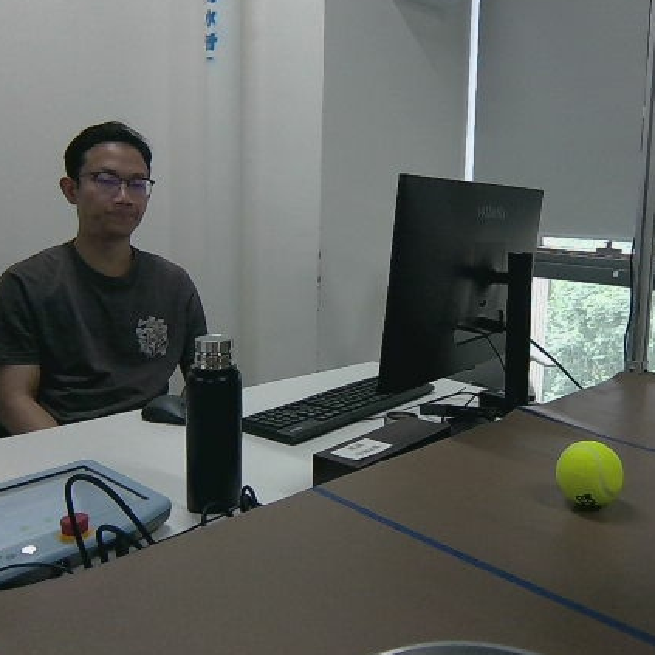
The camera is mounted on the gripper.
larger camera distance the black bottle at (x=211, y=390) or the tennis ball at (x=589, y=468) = black bottle
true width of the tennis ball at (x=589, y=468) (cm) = 6.8
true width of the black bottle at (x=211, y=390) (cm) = 6.7
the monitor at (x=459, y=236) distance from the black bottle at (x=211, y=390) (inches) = 17.5
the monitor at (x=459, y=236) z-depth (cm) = 112.8
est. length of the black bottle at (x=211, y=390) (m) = 0.229
